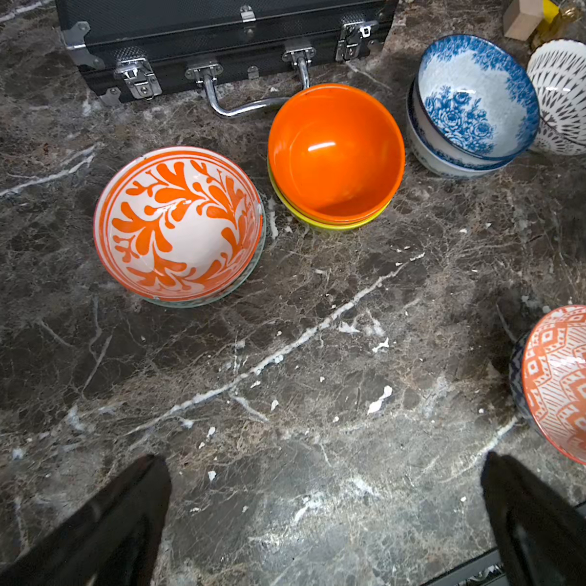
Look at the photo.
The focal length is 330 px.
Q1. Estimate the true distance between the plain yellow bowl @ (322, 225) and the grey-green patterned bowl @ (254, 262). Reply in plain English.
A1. A straight line from the plain yellow bowl @ (322, 225) to the grey-green patterned bowl @ (254, 262) would be 6.1 centimeters long.

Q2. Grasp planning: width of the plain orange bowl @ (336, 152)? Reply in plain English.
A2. A gripper closing on the plain orange bowl @ (336, 152) needs an opening of about 11.0 centimeters.

